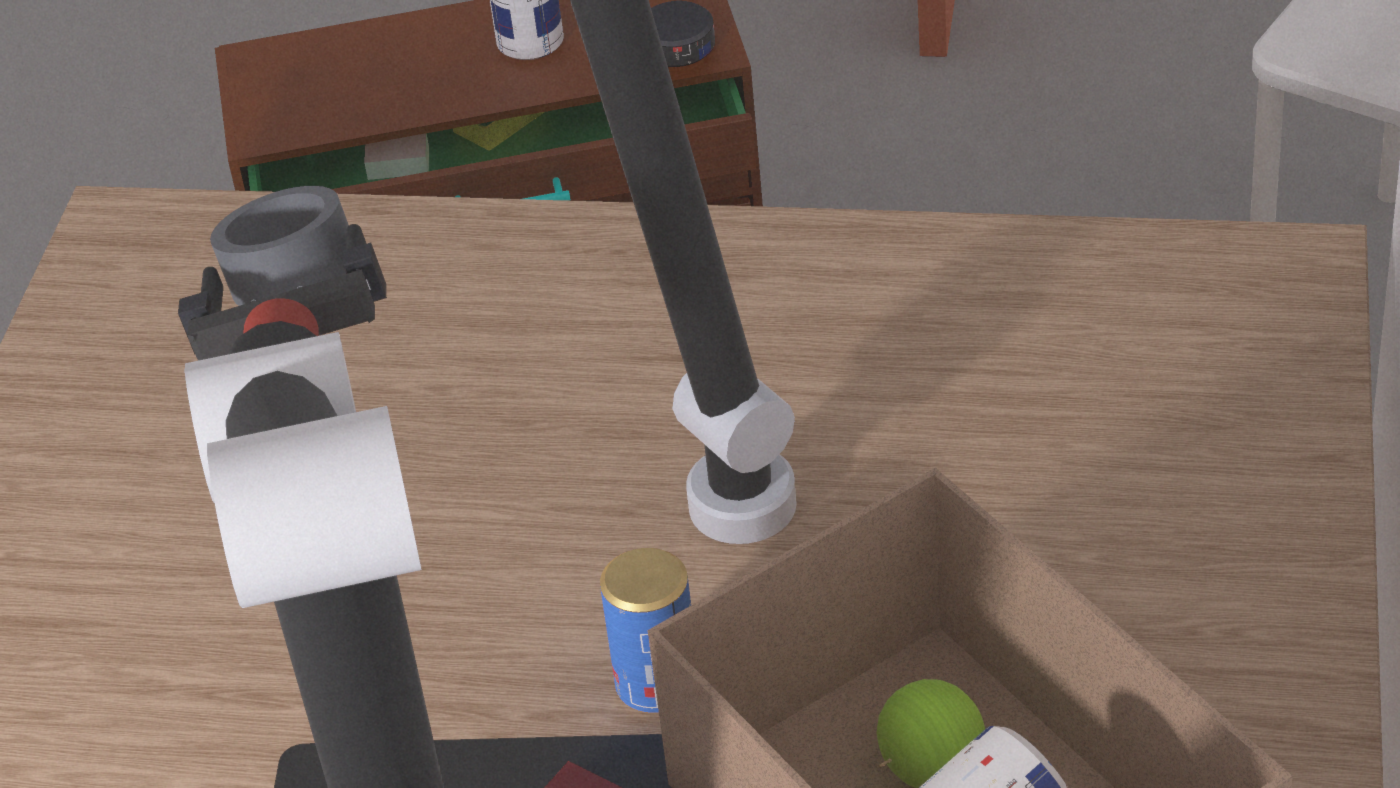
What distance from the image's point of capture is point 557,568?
92.70 inches

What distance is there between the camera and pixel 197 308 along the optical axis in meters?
2.031

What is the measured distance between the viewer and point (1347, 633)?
223.4cm

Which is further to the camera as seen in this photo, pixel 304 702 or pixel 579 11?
pixel 579 11

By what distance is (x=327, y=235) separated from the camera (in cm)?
208.7

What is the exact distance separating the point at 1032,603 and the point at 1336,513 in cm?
34.8

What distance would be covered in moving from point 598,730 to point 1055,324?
584 mm

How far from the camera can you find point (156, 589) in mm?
2374

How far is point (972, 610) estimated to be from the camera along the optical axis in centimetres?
220.5

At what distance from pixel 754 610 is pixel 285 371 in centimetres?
43.7

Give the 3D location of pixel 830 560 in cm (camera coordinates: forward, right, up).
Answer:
(213.7, 9.6, -12.3)

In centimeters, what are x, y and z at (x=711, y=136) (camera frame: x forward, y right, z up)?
(315.6, 1.3, 28.0)

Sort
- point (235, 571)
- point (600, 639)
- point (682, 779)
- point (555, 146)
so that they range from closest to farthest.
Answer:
point (235, 571) < point (682, 779) < point (600, 639) < point (555, 146)

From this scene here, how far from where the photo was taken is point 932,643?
7.405 feet

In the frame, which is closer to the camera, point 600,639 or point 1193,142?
point 600,639

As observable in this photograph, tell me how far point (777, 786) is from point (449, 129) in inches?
57.78

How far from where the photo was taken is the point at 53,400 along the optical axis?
8.389 ft
